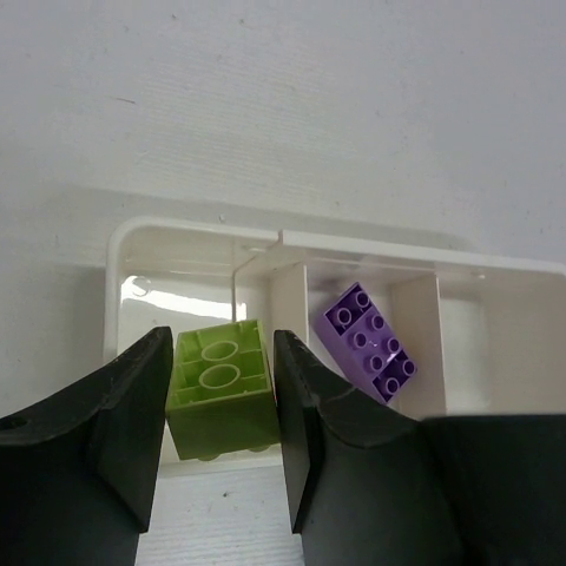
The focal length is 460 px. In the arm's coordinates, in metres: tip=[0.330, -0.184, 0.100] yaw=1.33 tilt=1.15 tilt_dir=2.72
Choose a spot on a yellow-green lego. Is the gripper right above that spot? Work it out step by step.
Yellow-green lego: at (219, 380)
Going straight down, the gripper lands at: (220, 342)
Offset right in the image ≈ -0.004 m
Offset up in the image ≈ -0.012 m
Image right, in the arm's axes = (cos(yaw), sin(yaw)) = (cos(1.33), sin(1.33)) = (0.238, 0.971)
Image up, in the arm's axes = (-sin(yaw), cos(yaw)) = (-0.971, 0.238)
Move = offset right · image right + offset up · image up = -0.004 · (0.238, 0.971) + (-0.012) · (-0.971, 0.238) = (0.011, -0.007) m
Target = tip + move = (0.330, -0.184) + (0.011, -0.007) = (0.341, -0.191) m
Distance to move = √(0.011² + (-0.007)²) = 0.013 m
Lined up (within 0.02 m)? 0.013 < 0.02, so yes
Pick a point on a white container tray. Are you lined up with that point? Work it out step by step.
White container tray: at (527, 270)
Going straight down, the gripper lands at: (220, 342)
Offset right in the image ≈ 0.194 m
Offset up in the image ≈ 0.051 m
Image right, in the arm's axes = (cos(yaw), sin(yaw)) = (cos(1.33), sin(1.33)) = (0.238, 0.971)
Image up, in the arm's axes = (-sin(yaw), cos(yaw)) = (-0.971, 0.238)
Move = offset right · image right + offset up · image up = 0.194 · (0.238, 0.971) + 0.051 · (-0.971, 0.238) = (-0.003, 0.201) m
Target = tip + move = (0.330, -0.184) + (-0.003, 0.201) = (0.327, 0.017) m
Distance to move = √((-0.003)² + 0.201²) = 0.201 m
Lined up (within 0.02 m)? 0.201 ≥ 0.02, so no
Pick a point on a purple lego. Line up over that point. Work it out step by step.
Purple lego: at (369, 342)
Going straight down, the gripper lands at: (220, 342)
Offset right in the image ≈ 0.107 m
Offset up in the image ≈ 0.011 m
Image right, in the arm's axes = (cos(yaw), sin(yaw)) = (cos(1.33), sin(1.33)) = (0.238, 0.971)
Image up, in the arm's axes = (-sin(yaw), cos(yaw)) = (-0.971, 0.238)
Move = offset right · image right + offset up · image up = 0.107 · (0.238, 0.971) + 0.011 · (-0.971, 0.238) = (0.015, 0.107) m
Target = tip + move = (0.330, -0.184) + (0.015, 0.107) = (0.345, -0.077) m
Distance to move = √(0.015² + 0.107²) = 0.108 m
Lined up to begin with (within 0.02 m)? 0.108 ≥ 0.02, so no
